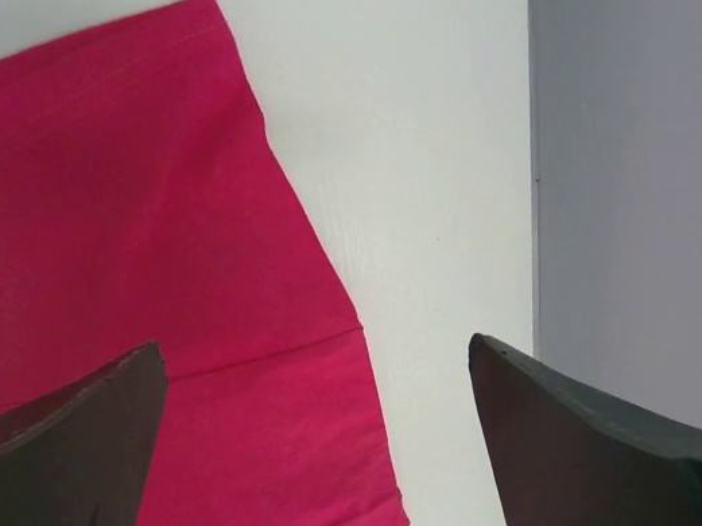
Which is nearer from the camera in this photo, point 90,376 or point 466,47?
point 90,376

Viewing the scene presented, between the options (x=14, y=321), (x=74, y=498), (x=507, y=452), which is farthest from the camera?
(x=14, y=321)

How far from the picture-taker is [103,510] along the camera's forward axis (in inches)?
3.95

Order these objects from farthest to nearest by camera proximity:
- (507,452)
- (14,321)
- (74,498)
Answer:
(14,321), (507,452), (74,498)

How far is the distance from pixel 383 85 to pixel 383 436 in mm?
213

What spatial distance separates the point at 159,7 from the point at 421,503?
1.089 feet

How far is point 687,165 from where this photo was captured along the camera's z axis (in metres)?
0.316

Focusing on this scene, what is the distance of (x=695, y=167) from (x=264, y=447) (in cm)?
29.1

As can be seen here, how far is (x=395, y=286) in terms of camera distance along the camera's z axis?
34.0cm

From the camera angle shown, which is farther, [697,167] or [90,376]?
[697,167]

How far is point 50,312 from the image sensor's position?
0.744 ft

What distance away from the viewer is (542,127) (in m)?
0.390

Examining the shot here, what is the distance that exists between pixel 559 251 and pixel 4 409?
1.168 feet

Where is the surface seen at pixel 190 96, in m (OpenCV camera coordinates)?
(-0.081, -0.083, 0.262)

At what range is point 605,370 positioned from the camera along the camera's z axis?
1.232 feet

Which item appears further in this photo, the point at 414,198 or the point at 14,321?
the point at 414,198

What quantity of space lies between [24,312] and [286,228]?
0.441ft

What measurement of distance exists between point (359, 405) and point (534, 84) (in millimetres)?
259

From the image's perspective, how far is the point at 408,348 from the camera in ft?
1.133

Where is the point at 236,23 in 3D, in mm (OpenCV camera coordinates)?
(-60, -124, 275)

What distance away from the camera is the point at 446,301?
363mm

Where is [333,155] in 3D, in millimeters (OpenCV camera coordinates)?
(-11, -62, 310)

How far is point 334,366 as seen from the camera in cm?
30.8
